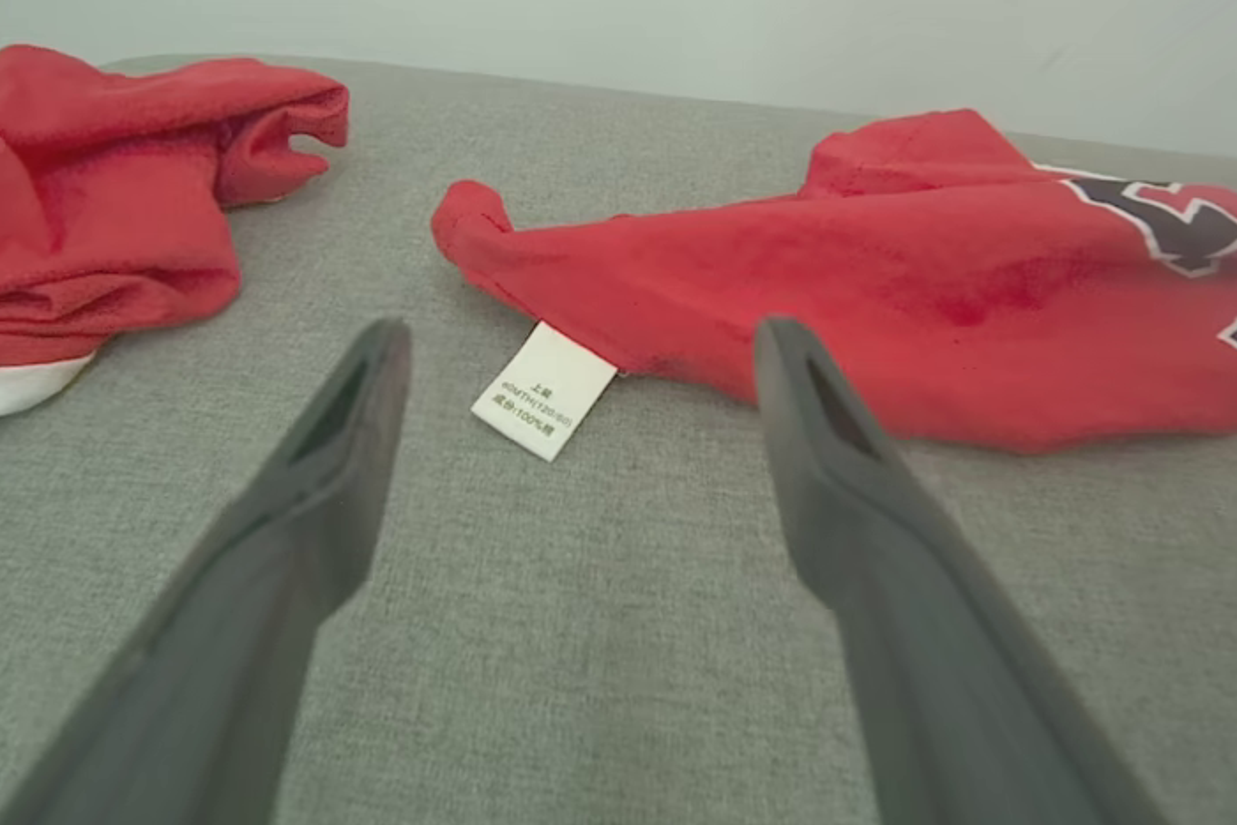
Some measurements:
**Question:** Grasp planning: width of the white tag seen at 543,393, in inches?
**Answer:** 1.0 inches

